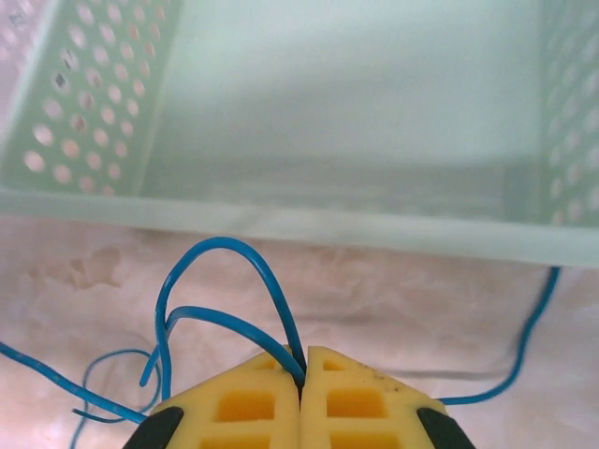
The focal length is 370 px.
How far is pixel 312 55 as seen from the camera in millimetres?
232

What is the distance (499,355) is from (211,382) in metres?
0.143

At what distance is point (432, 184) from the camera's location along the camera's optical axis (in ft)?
0.624

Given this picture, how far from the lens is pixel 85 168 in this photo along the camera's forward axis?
0.206 metres

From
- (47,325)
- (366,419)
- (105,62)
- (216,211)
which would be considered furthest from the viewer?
(47,325)

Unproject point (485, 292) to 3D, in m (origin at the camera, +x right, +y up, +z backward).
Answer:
(0.088, -0.030, -0.173)

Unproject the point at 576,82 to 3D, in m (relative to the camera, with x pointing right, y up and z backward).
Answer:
(0.111, 0.059, -0.147)

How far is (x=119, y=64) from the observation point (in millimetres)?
223

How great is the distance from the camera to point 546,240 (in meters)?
0.098

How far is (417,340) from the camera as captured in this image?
0.575ft

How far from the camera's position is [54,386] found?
0.222 metres

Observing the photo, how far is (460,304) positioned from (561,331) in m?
0.042

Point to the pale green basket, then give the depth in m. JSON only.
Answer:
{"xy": [281, 229], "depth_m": 0.120}

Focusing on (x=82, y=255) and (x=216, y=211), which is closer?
(x=216, y=211)

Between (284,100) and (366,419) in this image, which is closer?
(366,419)

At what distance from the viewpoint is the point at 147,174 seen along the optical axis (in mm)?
243

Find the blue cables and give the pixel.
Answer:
(220, 242)

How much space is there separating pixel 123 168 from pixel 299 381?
8.04 inches

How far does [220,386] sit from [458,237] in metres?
0.074
